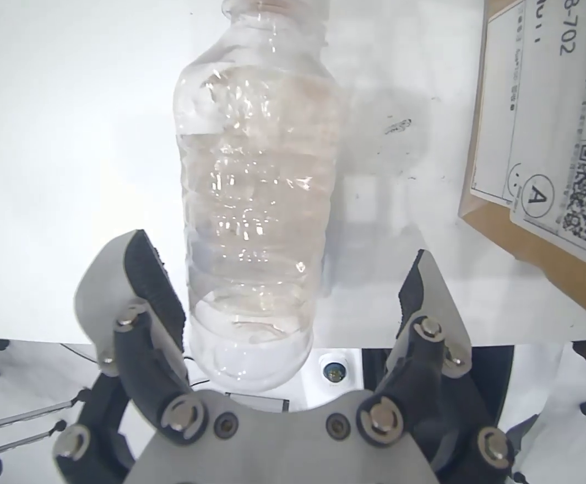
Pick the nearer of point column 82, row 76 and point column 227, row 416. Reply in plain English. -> Between point column 82, row 76 and point column 227, row 416, the one closer to the camera is point column 227, row 416.
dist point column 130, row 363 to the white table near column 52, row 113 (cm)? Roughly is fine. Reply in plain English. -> Measured in 3D, the distance from point column 130, row 363 to the white table near column 52, row 113 is 16 centimetres.
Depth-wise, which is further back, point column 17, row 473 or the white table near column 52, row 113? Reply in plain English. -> Of the two, point column 17, row 473 and the white table near column 52, row 113, the farther is point column 17, row 473.
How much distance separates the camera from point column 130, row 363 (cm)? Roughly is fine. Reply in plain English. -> Point column 130, row 363 is at a depth of 7 centimetres.
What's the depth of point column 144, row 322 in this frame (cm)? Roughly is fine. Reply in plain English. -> From where the picture was taken, point column 144, row 322 is about 8 centimetres away.
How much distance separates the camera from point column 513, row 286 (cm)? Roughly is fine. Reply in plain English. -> Point column 513, row 286 has a depth from the camera of 16 centimetres.
